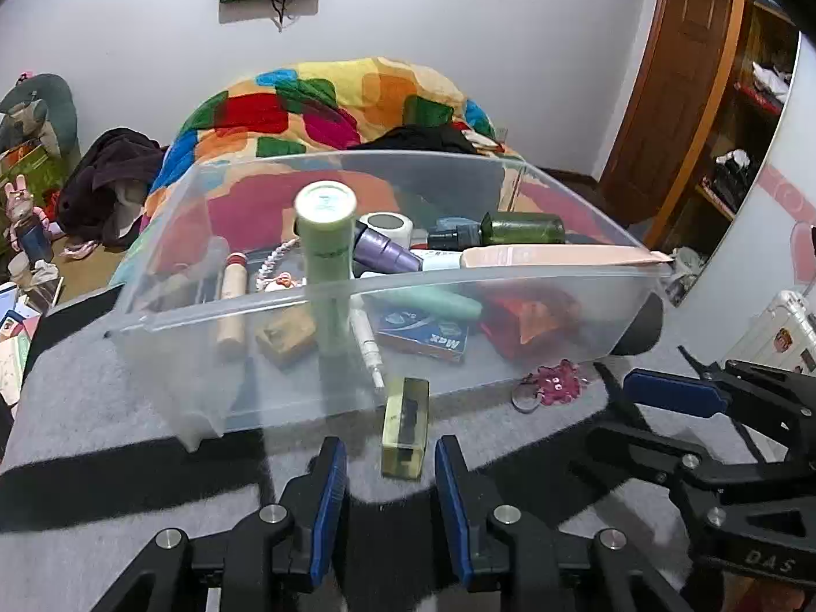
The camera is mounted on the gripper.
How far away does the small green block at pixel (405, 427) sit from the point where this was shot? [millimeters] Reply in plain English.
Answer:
The range from the camera to the small green block at pixel (405, 427) is 132 mm.
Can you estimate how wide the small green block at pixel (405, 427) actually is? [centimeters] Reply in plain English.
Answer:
The true width of the small green block at pixel (405, 427) is 1.7 cm.
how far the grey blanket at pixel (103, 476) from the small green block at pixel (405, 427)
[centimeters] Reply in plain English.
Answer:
The distance separating the grey blanket at pixel (103, 476) and the small green block at pixel (405, 427) is roughly 14.3 cm.
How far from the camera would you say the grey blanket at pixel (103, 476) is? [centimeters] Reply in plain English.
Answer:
Seen from the camera, the grey blanket at pixel (103, 476) lies at a depth of 11.7 cm.
